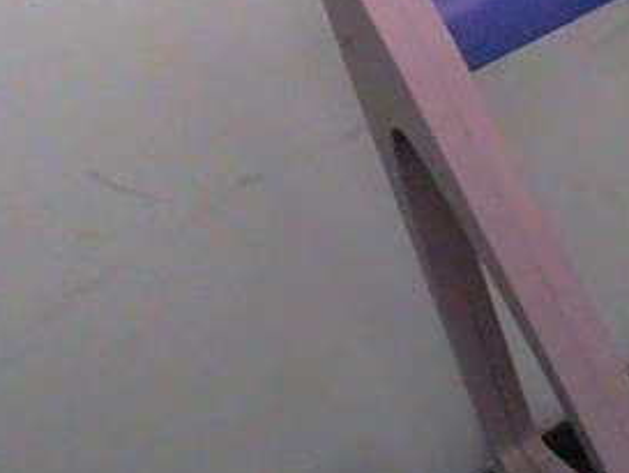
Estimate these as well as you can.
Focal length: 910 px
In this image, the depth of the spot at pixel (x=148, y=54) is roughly 0.37 m.
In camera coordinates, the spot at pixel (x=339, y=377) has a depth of 0.43 m.
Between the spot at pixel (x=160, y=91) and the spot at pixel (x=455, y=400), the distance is 0.20 m.
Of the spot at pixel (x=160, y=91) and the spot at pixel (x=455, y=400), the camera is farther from the spot at pixel (x=455, y=400).
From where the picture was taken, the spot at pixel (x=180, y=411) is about 0.42 m away.
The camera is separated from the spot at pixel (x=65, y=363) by 0.41 m.
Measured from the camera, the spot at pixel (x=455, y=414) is 0.45 m away.
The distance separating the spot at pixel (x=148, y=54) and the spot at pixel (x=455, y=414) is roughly 0.22 m.
